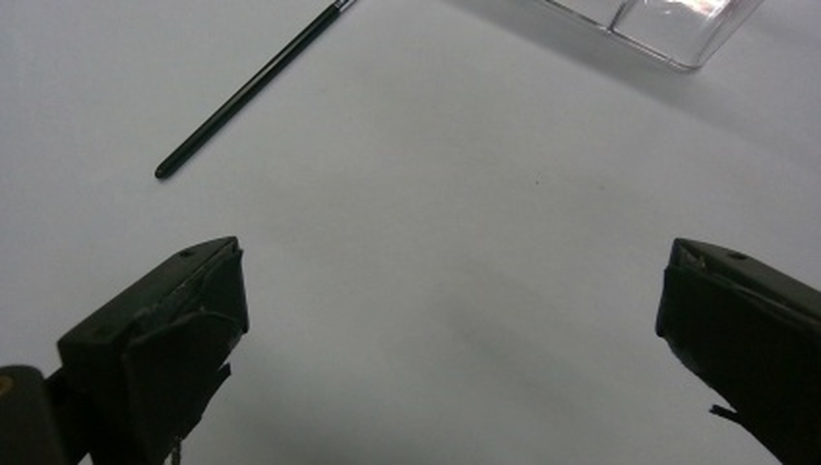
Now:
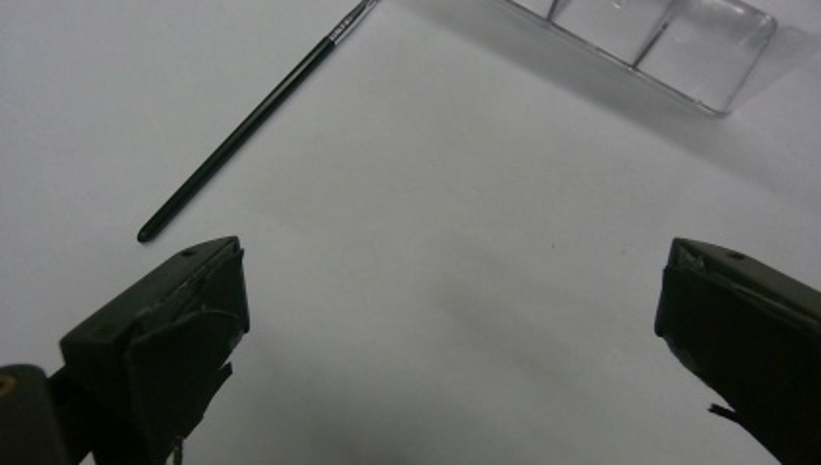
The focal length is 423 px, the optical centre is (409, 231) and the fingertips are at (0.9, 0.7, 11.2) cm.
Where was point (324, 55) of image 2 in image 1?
[329, 21]
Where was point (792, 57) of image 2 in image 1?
[749, 17]
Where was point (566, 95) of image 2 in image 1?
[549, 54]
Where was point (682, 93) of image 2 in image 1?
[656, 52]
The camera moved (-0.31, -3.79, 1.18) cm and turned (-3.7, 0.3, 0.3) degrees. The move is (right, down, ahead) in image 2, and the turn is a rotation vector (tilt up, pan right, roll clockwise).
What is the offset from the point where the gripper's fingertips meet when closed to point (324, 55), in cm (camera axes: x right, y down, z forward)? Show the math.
Match in image 1: (329, 21)
Lens distortion: small
Corrected for the turn = (329, 21) rotated by (3.7, -0.3, -0.3) degrees = (323, -14)
Disparity in y = -14 − 55 = -69 px
Pixels from centre = -14 − 231 = -245 px
Depth = (focal length × move down − pixels from centre × move ahead) ÷ disparity = (423 × (-3.79) − (-245) × 1.18) ÷ (-69) = (-1603.17 − (-289.1)) ÷ (-69) = -1314.07 ÷ (-69) = 19.0 cm
Right of the camera = (x − centre x) × depth ÷ focal length = (324 − 409) × 19.0 ÷ 423 = -3.8 cm
Down from the camera = (y − centre y) × depth ÷ focal length = (55 − 231) × 19.0 ÷ 423 = -7.9 cm
From the fingertips = (right, down, depth) − fingertips = (-3.8, -7.9, 19.0) − (0.9, 0.7, 11.2) = (-4.7, -8.6, 7.8) cm
Is that point where the fingertips would close? no
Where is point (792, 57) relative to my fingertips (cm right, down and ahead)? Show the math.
Match in image 1: (749, 17)
Lens distortion: small
Corrected for the turn = (749, 17) rotated by (3.7, -0.3, -0.3) degrees = (756, -19)
Disparity in y = -19 − 57 = -76 px
Pixels from centre = -19 − 231 = -250 px
Depth = (focal length × move down − pixels from centre × move ahead) ÷ disparity = (423 × (-3.79) − (-250) × 1.18) ÷ (-76) = (-1603.17 − (-295)) ÷ (-76) = -1308.17 ÷ (-76) = 17.2 cm
Right of the camera = (x − centre x) × depth ÷ focal length = (792 − 409) × 17.2 ÷ 423 = 15.6 cm
Down from the camera = (y − centre y) × depth ÷ focal length = (57 − 231) × 17.2 ÷ 423 = -7.1 cm
From the fingertips = (right, down, depth) − fingertips = (15.6, -7.1, 17.2) − (0.9, 0.7, 11.2) = (14.7, -7.8, 6.0) cm
Is that point where the fingertips would close? no
